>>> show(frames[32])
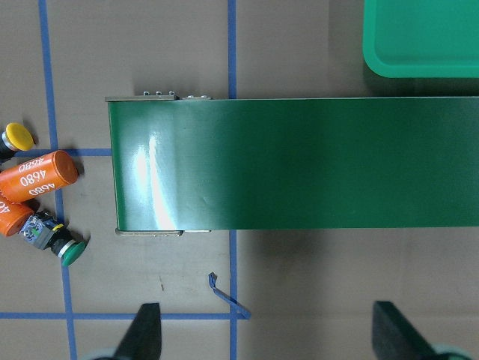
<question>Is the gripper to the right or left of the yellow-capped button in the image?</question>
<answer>right</answer>
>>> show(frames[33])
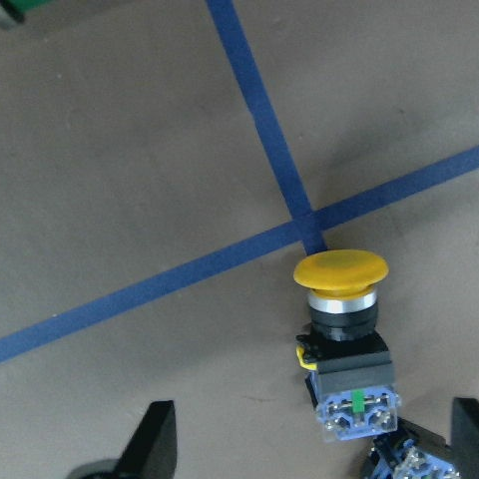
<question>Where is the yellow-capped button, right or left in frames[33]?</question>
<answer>right</answer>
